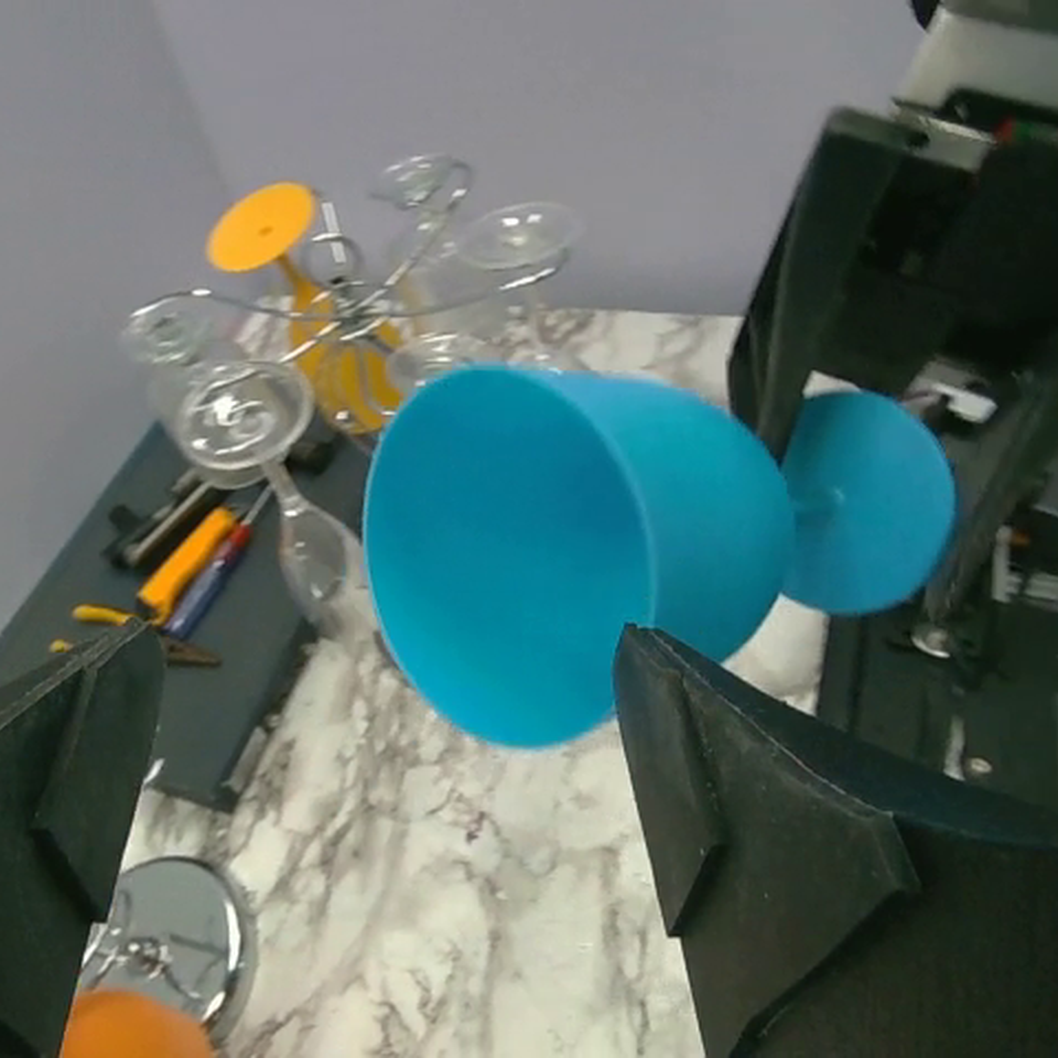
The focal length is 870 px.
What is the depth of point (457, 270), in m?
0.53
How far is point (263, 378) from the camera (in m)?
0.45
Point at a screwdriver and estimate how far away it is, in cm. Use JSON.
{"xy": [208, 583], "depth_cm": 75.4}
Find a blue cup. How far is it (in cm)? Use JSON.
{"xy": [552, 508], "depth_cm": 22.7}
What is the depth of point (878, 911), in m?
0.07
